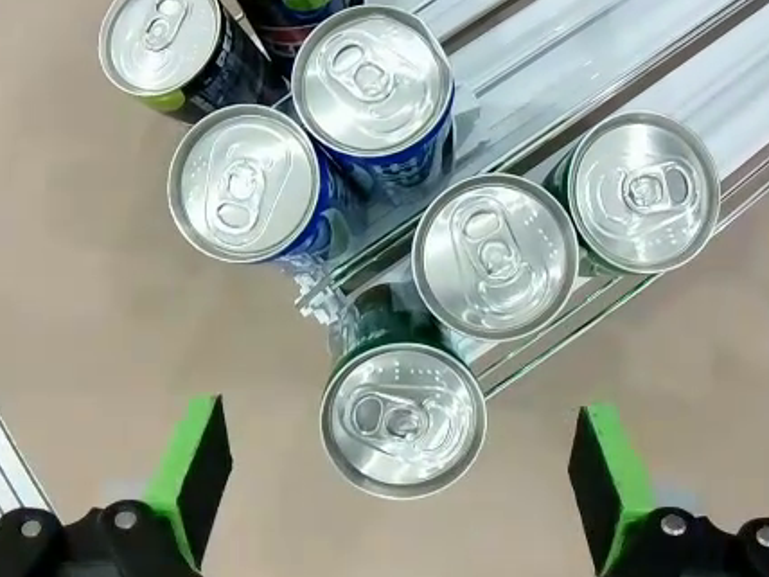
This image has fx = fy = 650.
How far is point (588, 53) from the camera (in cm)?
33.2
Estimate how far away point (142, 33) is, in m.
0.227
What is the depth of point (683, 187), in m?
0.192
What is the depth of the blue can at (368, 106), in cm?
21.0
